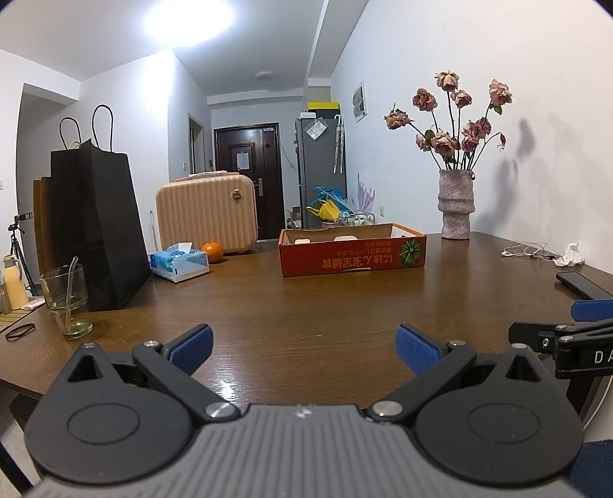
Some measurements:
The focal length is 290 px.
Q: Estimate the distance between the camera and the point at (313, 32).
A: Approximately 2.54 m.
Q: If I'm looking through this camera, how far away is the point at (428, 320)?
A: Approximately 0.37 m.
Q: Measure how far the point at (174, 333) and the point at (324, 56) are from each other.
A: Approximately 3.63 m.
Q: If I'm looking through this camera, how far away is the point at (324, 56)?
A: Approximately 2.90 m.
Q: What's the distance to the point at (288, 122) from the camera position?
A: Approximately 4.81 m.
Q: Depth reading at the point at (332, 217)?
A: Approximately 3.02 m.
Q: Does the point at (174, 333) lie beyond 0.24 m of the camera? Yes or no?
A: Yes.
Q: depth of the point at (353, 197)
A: Approximately 3.15 m.
